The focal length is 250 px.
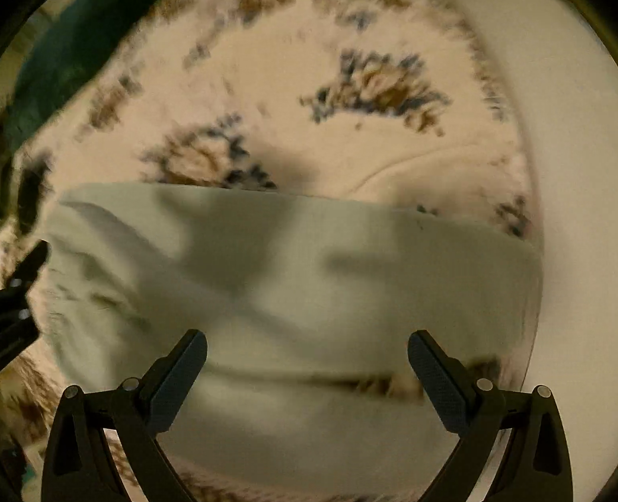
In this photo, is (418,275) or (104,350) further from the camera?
(418,275)

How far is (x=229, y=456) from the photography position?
0.12 m

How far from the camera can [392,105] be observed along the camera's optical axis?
0.15m

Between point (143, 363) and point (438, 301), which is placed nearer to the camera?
point (143, 363)

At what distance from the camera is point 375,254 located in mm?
188

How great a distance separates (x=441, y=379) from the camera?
3.03 inches

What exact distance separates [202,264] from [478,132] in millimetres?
246

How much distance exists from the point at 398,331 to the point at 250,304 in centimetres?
11.5

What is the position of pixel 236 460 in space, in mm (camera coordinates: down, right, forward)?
(147, -51, 121)

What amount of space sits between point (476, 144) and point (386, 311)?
153mm

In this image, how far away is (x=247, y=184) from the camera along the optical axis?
19.9cm

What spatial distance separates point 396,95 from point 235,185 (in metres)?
0.15

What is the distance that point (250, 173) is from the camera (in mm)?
196

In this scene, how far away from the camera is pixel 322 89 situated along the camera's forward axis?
147mm

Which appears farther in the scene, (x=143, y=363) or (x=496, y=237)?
(x=496, y=237)

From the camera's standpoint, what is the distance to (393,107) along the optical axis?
0.483 ft

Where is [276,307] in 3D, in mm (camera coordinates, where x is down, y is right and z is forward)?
(42, -24, 177)

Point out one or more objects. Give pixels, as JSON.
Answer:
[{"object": "white headboard", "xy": [579, 189]}, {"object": "pants", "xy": [308, 269]}]
